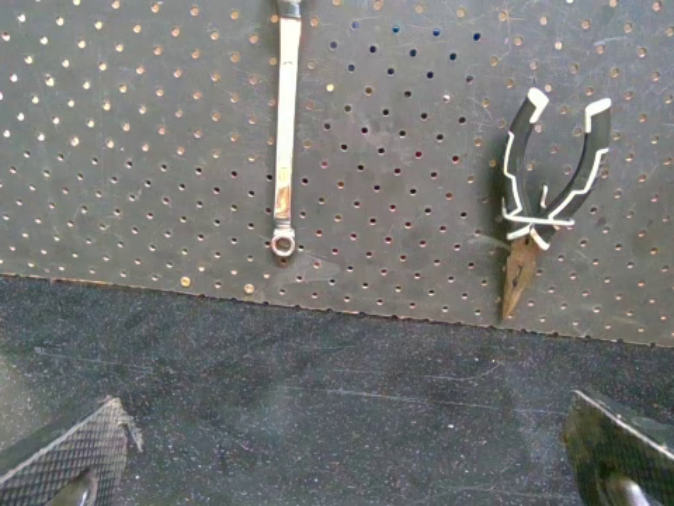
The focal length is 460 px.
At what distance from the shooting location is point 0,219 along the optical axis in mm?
356

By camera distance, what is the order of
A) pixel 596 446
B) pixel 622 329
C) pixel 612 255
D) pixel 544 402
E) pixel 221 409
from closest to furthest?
pixel 596 446 < pixel 221 409 < pixel 544 402 < pixel 612 255 < pixel 622 329

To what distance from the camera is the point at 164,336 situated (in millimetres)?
328

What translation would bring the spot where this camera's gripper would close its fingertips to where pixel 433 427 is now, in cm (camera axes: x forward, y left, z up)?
(18.1, -5.9, -7.1)

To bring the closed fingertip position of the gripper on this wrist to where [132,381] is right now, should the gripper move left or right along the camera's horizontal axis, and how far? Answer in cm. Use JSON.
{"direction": "left", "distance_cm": 13.0}

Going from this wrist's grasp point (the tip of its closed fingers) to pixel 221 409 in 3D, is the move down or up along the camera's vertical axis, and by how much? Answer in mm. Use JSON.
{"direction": "down", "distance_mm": 60}

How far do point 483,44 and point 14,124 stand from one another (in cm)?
33.1

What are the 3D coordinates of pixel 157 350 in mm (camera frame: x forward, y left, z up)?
(315, 124, -68)

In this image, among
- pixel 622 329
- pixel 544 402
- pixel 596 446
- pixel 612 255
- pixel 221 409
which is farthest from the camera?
pixel 622 329

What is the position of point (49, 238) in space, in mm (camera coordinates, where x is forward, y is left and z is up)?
(359, 229, 12)

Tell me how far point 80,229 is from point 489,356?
329mm

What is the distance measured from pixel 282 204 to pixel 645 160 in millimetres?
251

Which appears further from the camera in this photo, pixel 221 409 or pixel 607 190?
pixel 607 190

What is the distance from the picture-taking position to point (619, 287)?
344 mm

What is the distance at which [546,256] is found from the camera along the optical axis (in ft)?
1.112

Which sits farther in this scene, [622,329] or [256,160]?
[622,329]

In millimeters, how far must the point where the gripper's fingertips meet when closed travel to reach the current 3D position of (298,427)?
187

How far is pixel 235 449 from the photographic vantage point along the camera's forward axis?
0.254 metres

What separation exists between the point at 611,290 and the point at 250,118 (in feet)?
0.971

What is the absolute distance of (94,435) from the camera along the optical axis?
0.087 meters

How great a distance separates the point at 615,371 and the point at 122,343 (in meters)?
0.355

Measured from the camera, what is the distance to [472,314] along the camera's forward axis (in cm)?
36.1

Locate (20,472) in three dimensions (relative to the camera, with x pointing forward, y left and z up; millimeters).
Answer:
(70, 49, -34)

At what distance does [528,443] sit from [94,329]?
302 millimetres

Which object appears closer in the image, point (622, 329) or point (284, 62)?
point (284, 62)

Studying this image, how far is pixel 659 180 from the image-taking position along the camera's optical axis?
31.2 cm

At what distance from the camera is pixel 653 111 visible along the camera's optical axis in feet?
0.970
